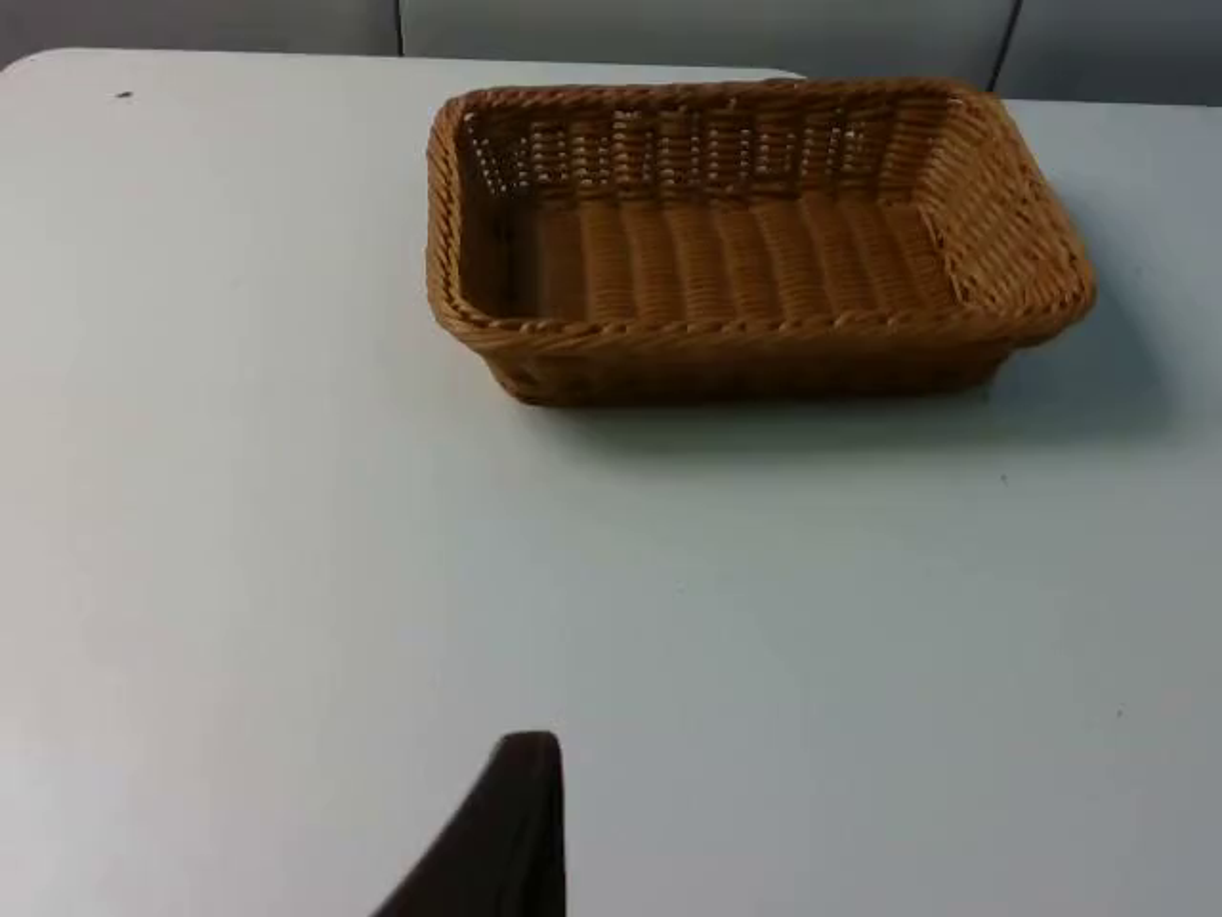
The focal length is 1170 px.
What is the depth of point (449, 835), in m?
0.092
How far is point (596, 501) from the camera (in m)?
0.521
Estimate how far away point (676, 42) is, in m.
0.808
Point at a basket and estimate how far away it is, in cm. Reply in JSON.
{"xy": [755, 237], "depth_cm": 64.4}
